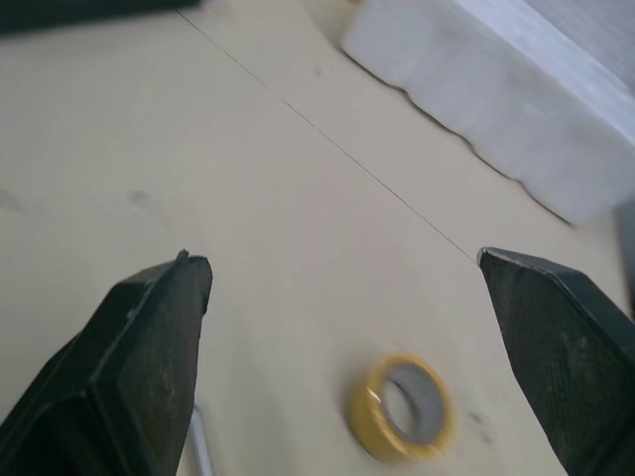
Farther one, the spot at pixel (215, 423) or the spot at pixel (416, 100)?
spot at pixel (416, 100)
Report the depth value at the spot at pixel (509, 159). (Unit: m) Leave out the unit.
0.390
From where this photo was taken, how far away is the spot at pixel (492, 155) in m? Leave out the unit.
0.393
